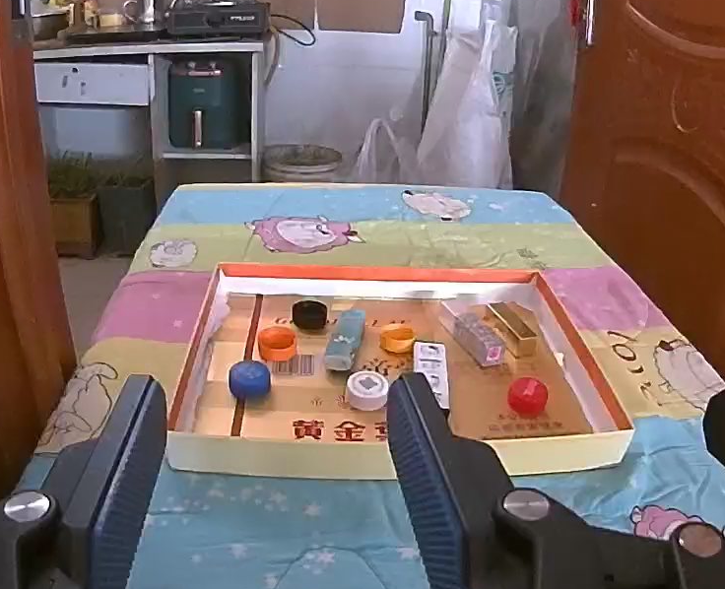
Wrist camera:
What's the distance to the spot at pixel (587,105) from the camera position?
1169 millimetres
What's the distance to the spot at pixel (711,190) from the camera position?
801 millimetres
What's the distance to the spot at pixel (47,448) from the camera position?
349 millimetres
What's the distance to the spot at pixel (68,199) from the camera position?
1879 millimetres
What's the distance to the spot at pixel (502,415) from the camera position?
424 millimetres
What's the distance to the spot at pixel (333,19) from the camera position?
2110 millimetres
